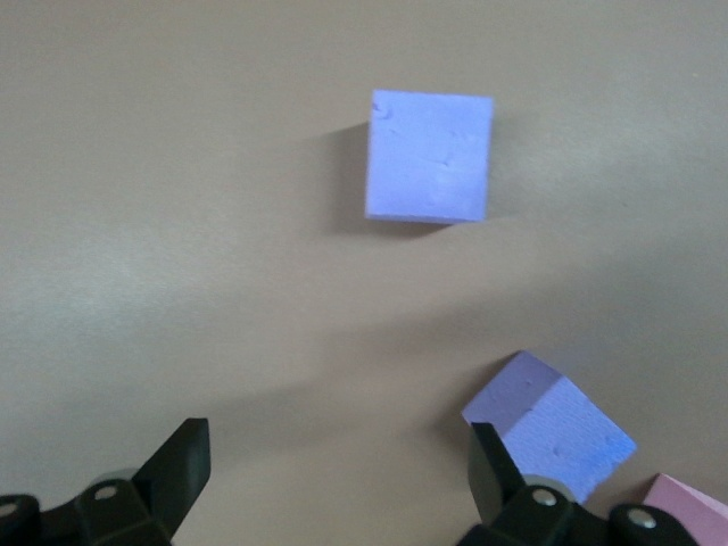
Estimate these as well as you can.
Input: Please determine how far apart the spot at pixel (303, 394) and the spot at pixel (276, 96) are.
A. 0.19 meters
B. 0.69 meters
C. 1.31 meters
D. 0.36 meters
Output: A.
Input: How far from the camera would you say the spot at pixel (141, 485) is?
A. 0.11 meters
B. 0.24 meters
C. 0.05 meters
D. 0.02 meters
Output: A.
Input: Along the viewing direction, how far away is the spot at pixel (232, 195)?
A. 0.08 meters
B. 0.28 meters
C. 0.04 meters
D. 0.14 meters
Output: B.
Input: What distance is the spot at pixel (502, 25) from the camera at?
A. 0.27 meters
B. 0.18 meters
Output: A.
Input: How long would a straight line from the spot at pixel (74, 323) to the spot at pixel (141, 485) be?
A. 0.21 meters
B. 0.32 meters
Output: A.
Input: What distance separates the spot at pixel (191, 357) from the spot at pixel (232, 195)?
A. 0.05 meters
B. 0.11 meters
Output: B.
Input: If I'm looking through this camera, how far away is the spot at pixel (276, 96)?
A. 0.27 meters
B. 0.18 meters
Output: A.
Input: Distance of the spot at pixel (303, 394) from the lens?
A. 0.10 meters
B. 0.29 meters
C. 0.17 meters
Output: B.
